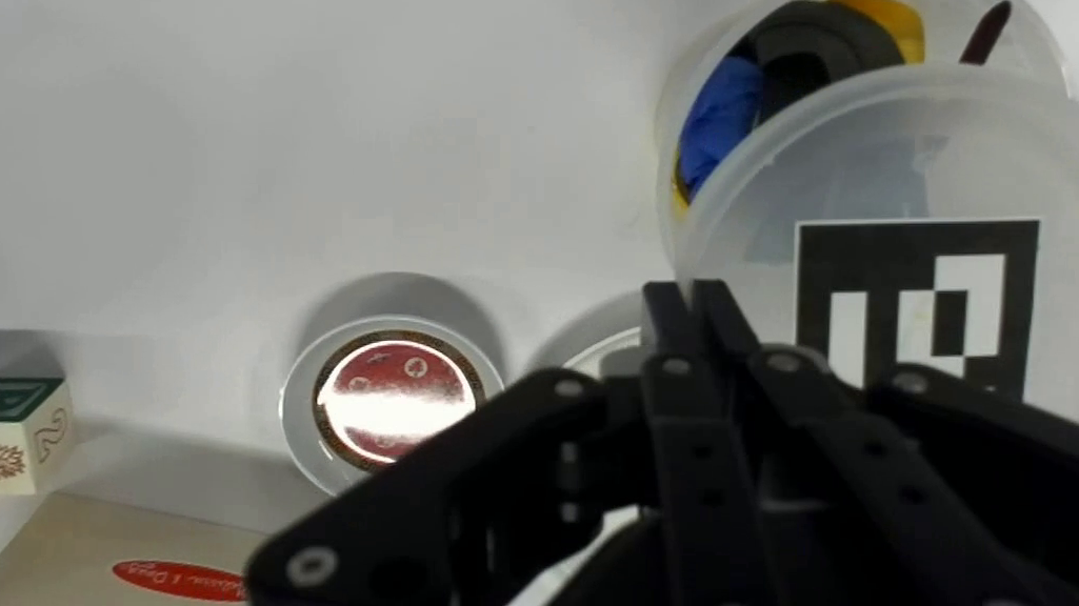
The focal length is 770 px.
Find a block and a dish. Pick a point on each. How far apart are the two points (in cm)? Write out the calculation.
Block: at (1, 431), depth ≈ 26.5 cm
Dish: at (299, 417), depth ≈ 30.0 cm
Offset in the image plane ≈ 9.1 cm
Depth offset = 30.0 - 26.5 = 3.5 cm
Total distance = √(offset in the image plane² + depth offset²) = √(9.1² + 3.5²) = 9.7 cm
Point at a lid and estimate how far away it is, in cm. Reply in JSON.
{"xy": [930, 174], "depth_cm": 17.7}
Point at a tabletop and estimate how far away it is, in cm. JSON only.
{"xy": [239, 112], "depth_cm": 26.8}
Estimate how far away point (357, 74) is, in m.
0.266
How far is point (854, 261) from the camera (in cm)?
17.9
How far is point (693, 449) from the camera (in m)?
0.098
